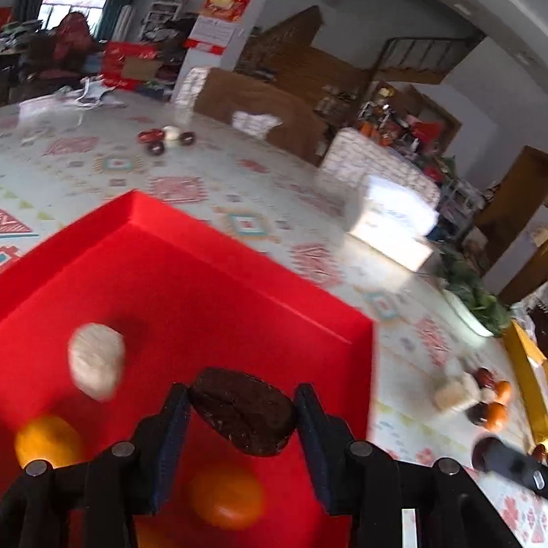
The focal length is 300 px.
### Should someone behind the camera, looking the same way, grab the pale round fruit near 96,359 with their right or left hand to avoid reaching across their body?
left

### In the camera's image, would moving the pale round fruit near 96,359 straight to the right head it toward the dark wrinkled fruit near 244,413?
yes

